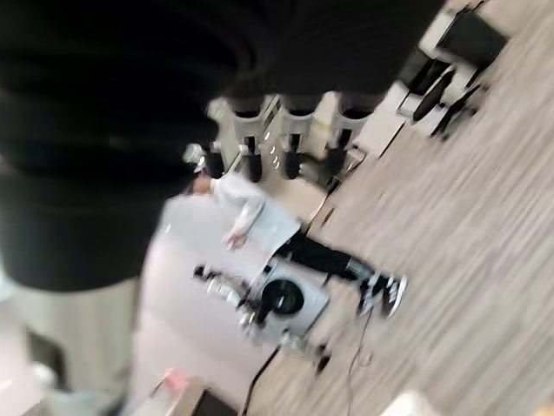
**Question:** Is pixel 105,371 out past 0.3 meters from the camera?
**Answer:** nope

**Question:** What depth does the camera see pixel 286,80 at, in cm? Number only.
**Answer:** 13.4

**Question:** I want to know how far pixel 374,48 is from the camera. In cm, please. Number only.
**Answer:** 12.2

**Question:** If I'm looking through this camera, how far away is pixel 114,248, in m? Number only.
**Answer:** 0.114

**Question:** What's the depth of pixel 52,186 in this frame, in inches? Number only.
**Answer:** 3.6

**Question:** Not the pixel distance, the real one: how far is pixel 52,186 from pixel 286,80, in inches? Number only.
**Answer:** 4.2

